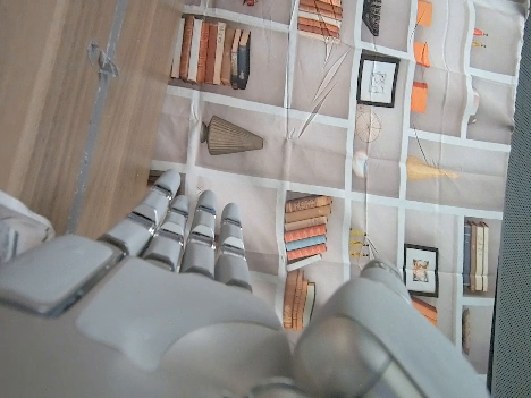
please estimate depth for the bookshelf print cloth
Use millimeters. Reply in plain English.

The z-distance from the camera to the bookshelf print cloth is 606 millimeters.

